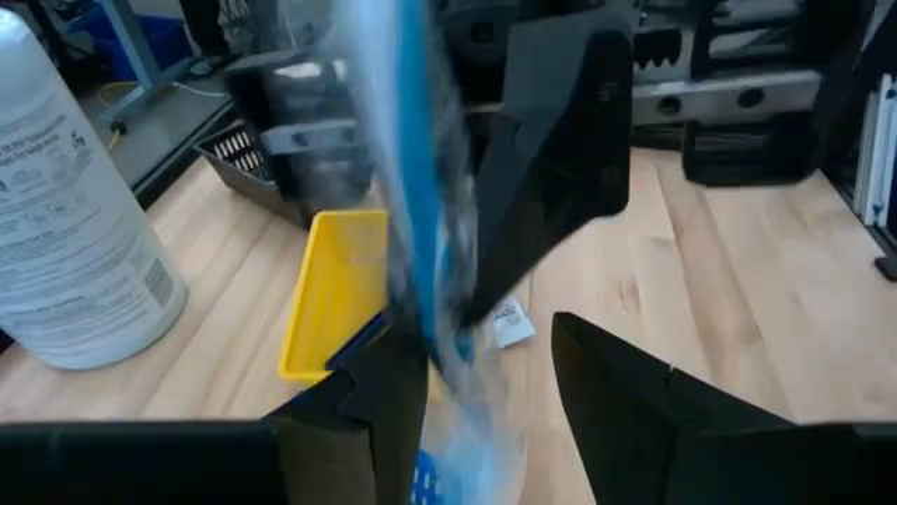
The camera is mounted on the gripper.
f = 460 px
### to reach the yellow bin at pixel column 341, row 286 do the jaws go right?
no

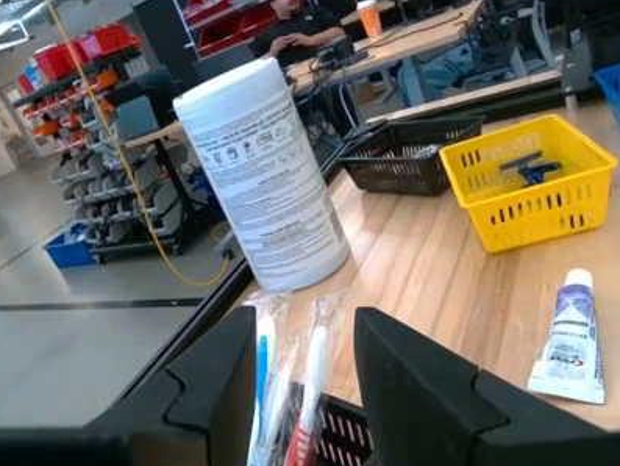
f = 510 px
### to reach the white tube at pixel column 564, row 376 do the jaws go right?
yes

